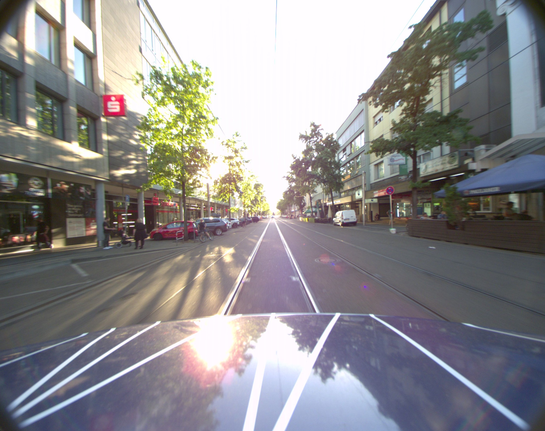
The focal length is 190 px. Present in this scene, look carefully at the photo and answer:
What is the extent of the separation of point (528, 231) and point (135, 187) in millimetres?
19473

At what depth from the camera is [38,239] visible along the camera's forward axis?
10349 mm

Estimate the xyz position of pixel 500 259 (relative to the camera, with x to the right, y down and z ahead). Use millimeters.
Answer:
(7023, 1295, 5931)

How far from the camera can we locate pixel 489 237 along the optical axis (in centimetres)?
696

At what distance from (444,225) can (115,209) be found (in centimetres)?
2396

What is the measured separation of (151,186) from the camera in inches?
510

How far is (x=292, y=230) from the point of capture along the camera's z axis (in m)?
20.0

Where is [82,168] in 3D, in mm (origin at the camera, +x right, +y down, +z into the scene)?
(-9876, -2541, 9866)

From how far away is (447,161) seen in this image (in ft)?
37.5

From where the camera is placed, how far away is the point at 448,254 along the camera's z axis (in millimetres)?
6942

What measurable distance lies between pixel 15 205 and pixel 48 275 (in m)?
7.39

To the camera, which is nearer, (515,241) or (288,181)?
(515,241)

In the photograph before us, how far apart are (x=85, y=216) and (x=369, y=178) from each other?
95.2 ft

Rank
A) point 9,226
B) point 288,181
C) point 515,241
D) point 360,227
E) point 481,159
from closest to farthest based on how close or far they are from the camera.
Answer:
point 515,241 → point 481,159 → point 9,226 → point 360,227 → point 288,181

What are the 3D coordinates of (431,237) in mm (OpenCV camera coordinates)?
(7833, 987, 9461)

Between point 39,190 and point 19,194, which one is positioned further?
point 39,190

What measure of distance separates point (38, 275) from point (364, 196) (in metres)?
23.1

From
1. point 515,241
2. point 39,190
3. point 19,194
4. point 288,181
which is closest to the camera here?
point 515,241

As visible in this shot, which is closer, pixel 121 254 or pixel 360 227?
pixel 121 254

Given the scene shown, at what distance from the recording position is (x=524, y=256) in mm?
6028

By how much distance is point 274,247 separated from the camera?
32.6 feet

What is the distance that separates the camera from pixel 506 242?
6450 mm

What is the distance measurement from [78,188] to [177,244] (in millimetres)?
5887
